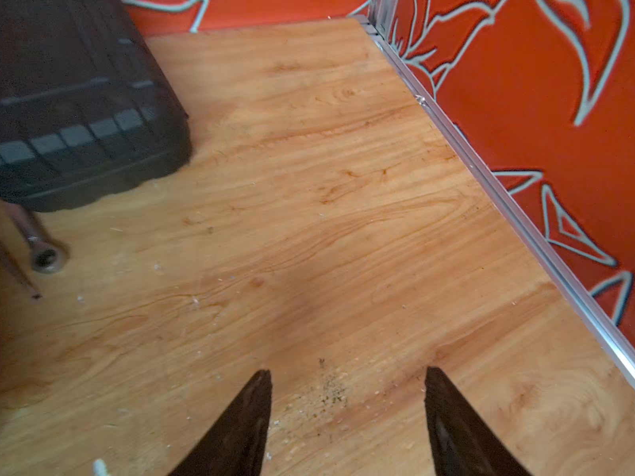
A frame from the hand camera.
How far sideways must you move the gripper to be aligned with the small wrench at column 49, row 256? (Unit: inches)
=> left by 9.0 in
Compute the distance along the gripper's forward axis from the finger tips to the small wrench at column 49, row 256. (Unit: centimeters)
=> approx. 10.8 cm
